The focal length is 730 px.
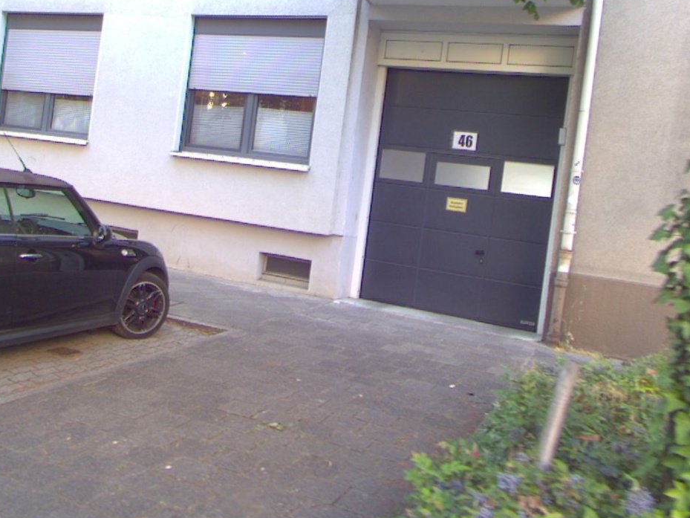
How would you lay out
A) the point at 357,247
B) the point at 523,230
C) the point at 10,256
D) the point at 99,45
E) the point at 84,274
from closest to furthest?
1. the point at 10,256
2. the point at 84,274
3. the point at 523,230
4. the point at 357,247
5. the point at 99,45

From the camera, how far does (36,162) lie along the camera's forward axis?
440 inches

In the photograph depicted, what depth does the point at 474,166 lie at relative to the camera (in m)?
9.41

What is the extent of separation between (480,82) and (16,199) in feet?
19.9

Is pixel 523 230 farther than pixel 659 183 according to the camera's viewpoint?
Yes

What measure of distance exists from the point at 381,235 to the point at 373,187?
629 millimetres

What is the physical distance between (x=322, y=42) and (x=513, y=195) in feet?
10.2

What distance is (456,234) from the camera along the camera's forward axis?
949 centimetres

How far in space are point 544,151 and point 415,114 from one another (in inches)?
67.1

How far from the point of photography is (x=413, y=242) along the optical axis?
9735 millimetres

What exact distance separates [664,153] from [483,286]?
102 inches

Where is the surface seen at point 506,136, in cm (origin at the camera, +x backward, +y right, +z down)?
(-925, 202, -149)

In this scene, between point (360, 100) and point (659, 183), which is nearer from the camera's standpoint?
point (659, 183)

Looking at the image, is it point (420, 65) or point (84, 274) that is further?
point (420, 65)

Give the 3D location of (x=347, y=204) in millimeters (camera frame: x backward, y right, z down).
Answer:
(-9403, 32, -673)

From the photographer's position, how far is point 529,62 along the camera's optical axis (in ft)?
29.4

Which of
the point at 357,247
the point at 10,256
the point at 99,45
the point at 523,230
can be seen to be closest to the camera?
the point at 10,256

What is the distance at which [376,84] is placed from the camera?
9.73m

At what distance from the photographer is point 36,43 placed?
11303 mm

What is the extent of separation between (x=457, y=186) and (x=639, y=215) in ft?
7.46

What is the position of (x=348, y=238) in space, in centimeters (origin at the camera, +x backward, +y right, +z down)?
(-961, 5, -27)

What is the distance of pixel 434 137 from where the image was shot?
31.6 ft

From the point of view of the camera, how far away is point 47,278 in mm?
5369
